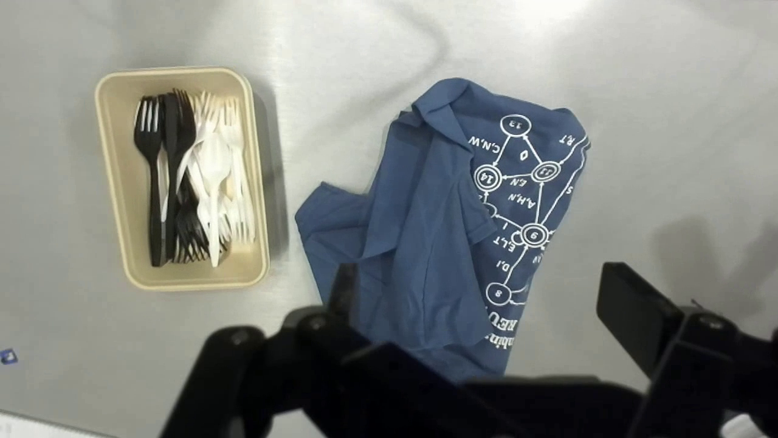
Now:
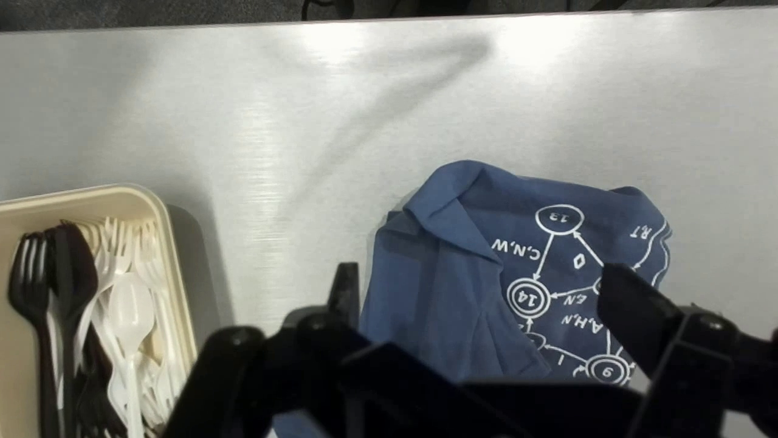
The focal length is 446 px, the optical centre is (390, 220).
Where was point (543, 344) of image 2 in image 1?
[494, 214]
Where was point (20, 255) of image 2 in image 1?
[141, 111]
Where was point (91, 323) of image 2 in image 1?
[187, 165]
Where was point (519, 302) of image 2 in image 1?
[481, 180]
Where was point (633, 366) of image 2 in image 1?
[552, 232]
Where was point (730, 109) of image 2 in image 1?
[650, 64]
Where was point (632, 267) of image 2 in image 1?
[558, 163]
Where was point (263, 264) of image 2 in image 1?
[308, 139]
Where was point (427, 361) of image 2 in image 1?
[415, 213]
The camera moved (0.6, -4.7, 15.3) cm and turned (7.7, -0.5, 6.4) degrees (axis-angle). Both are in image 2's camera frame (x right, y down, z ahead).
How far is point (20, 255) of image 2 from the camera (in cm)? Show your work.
In image 1: (141, 111)
Lens distortion: small
Without the rotation = (141, 111) rotated by (-7.7, 0.5, -6.4) degrees = (144, 200)
Shift in x = 144 − 20 = 124 px
Pixels from centre = 144 − 390 = -246 px
Depth = (focal length × move right − pixels from centre × move ahead) / shift = (446 × 0.6 − (-246) × 15.3) / 124 = (267.6 − (-3763.8)) / 124 = 4031.4 / 124 = 32.5 cm
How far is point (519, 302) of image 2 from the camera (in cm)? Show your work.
In image 1: (481, 180)
Lens distortion: small
Without the rotation = (481, 180) rotated by (-7.7, 0.5, -6.4) degrees = (483, 230)
Shift in y = 230 − 302 = -72 px
Pixels from centre = 230 − 220 = 10 px
Depth = (focal length × move down − pixels from centre × move ahead) / shift = (446 × (-4.7) − 10 × 15.3) / (-72) = (-2096.2 − 153) / (-72) = -2249.2 / (-72) = 31.2 cm
